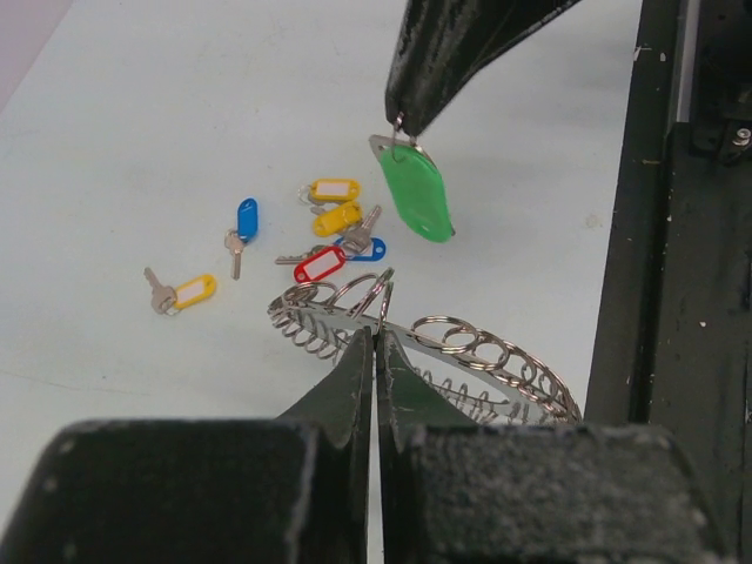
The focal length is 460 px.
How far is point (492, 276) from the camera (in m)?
0.387
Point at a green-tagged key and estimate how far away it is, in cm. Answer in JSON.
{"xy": [411, 173], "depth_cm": 13.8}
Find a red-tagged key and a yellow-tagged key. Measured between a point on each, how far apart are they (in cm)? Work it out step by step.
Red-tagged key: pixel (327, 261), depth ≈ 40.4 cm
Yellow-tagged key: pixel (335, 220), depth ≈ 42.1 cm
Gap in the image plane ≈ 3.9 cm
Depth gap = 42.1 - 40.4 = 1.7 cm
Straight-line distance = √(gap in the image plane² + depth gap²) = √(3.9² + 1.7²) = 4.3 cm
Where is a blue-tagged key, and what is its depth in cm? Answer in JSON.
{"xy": [249, 206], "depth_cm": 43.9}
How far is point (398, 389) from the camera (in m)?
0.096
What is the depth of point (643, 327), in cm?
35.9
